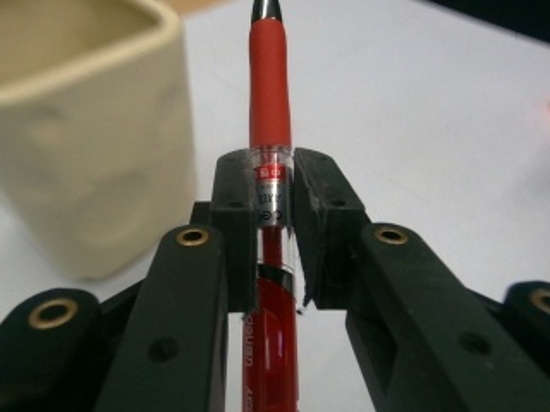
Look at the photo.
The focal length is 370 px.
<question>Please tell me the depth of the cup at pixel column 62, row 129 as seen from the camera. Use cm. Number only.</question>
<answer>10.9</answer>
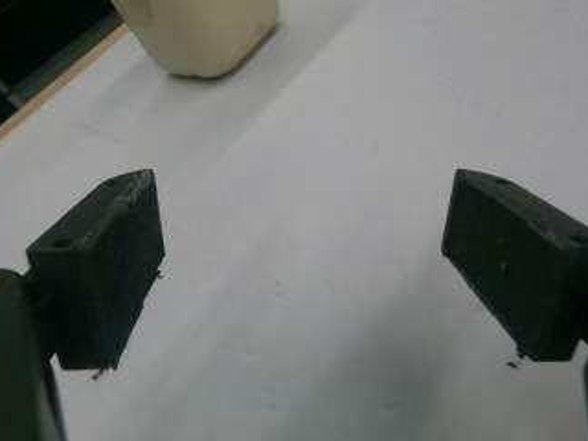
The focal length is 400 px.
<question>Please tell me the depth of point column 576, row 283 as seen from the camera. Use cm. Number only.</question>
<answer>7.4</answer>
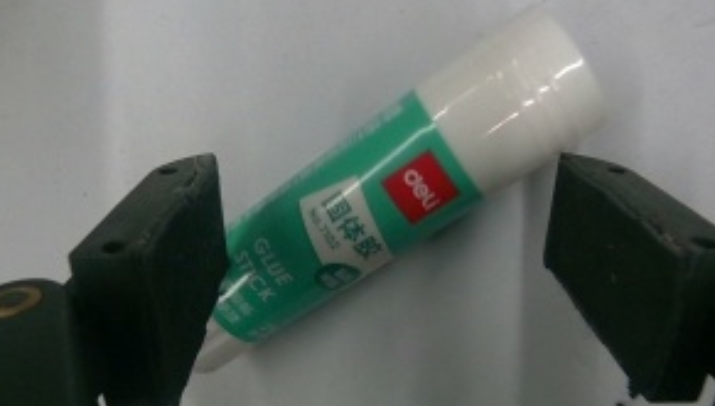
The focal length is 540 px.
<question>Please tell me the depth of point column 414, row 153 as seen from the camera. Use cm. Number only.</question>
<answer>9.3</answer>
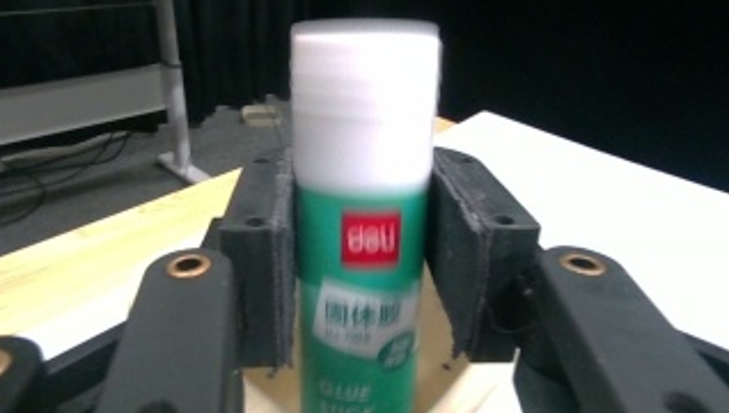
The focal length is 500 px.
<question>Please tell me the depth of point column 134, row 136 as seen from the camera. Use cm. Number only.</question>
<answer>202.7</answer>
